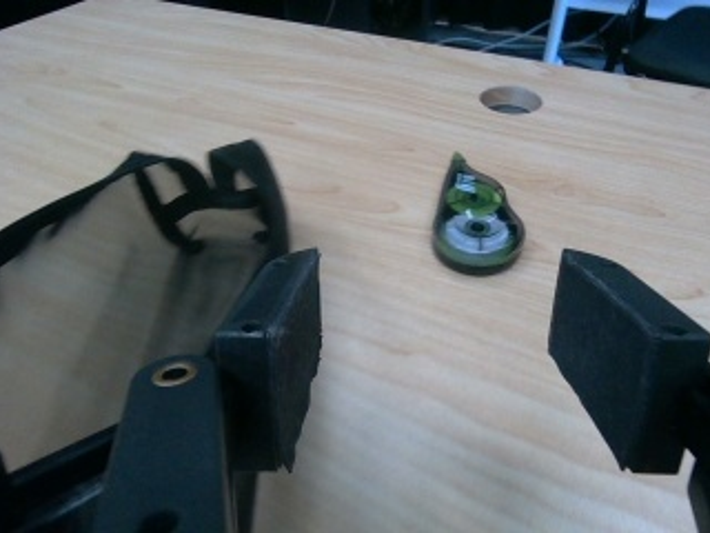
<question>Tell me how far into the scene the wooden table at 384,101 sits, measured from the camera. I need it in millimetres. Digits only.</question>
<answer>390</answer>
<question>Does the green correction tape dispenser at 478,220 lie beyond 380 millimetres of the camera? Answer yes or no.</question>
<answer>No</answer>
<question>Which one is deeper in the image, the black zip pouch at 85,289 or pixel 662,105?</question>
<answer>pixel 662,105</answer>
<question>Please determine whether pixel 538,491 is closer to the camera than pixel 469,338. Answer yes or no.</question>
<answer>Yes</answer>
